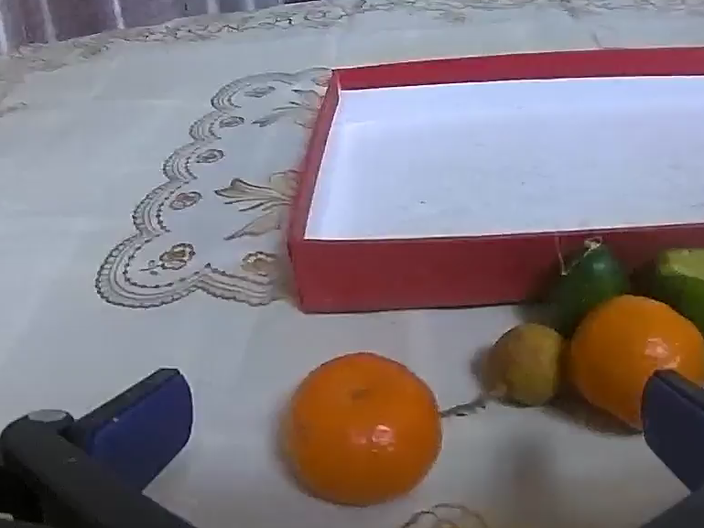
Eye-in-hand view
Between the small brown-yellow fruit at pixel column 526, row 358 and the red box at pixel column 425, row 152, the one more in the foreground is the small brown-yellow fruit.
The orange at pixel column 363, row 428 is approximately 4 cm in width.
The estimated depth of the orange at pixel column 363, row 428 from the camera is 18 cm.
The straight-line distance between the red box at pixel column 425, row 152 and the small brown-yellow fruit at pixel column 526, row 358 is 18 cm.
